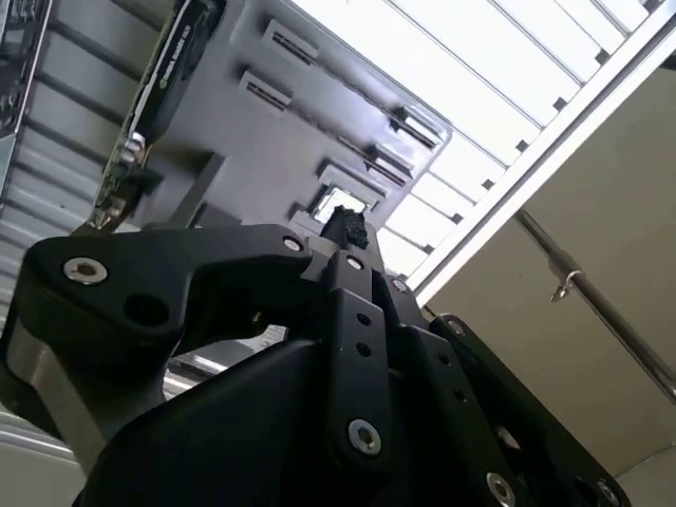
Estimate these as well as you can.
Q: Please determine how far apart pixel (214, 337) and pixel (495, 162) are. In cm, please.
A: 31.5
Q: What is the Euclidean distance between pixel (225, 222) and pixel (631, 452), in cm?
A: 264.6
Q: Compare the depth of pixel (214, 337) and pixel (631, 452); which is closer to the camera?
A: pixel (214, 337)
Q: is pixel (203, 426) more distant from the lens than pixel (225, 222)
A: No.
Q: Range to pixel (495, 162), in cm?
A: 35.0
Q: How far away does pixel (313, 50) sit from the point where this was shot, in cm?
A: 27.4
Q: For the log: distance between pixel (203, 426) and pixel (488, 156), in cm?
A: 33.9
